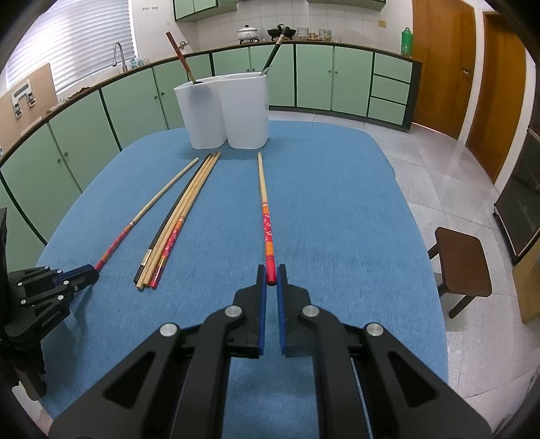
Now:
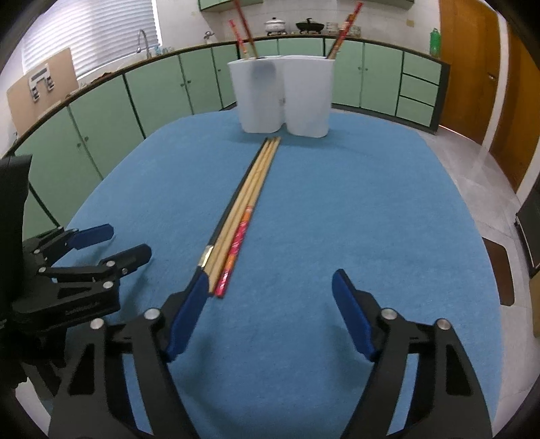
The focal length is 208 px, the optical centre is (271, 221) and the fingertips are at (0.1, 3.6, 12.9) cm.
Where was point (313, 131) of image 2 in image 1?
[251, 144]
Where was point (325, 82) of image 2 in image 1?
[259, 98]
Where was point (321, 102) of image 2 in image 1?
[257, 117]
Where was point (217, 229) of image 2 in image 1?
[156, 236]
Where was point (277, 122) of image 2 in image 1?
[221, 137]
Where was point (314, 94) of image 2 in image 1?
[249, 110]
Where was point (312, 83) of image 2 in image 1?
[243, 101]
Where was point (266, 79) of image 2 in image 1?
[205, 101]
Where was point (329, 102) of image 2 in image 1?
[265, 115]
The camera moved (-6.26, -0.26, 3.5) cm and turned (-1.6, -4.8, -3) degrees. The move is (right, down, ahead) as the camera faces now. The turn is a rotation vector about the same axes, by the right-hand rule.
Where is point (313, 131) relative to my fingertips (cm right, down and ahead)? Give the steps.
Same point in image 1: (251, 144)
Lens distortion: too large to triangulate
Depth ≈ 28.8 cm
Right of the camera ≈ 6.4 cm
Down from the camera ≈ -13.5 cm
From the fingertips = (right, down, depth) − fingertips = (6.4, -13.5, 28.8) − (0.1, 3.6, 12.9) = (6.3, -17.1, 15.9) cm
Would closing now pinch that exact spot? no
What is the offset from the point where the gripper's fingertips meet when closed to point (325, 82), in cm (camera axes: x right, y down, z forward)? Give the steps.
Same point in image 1: (259, 98)
Lens distortion: too large to triangulate
Depth ≈ 22.8 cm
Right of the camera ≈ 7.3 cm
Down from the camera ≈ -18.7 cm
From the fingertips = (right, down, depth) − fingertips = (7.3, -18.7, 22.8) − (0.1, 3.6, 12.9) = (7.2, -22.3, 9.9) cm
Would closing now pinch that exact spot? no
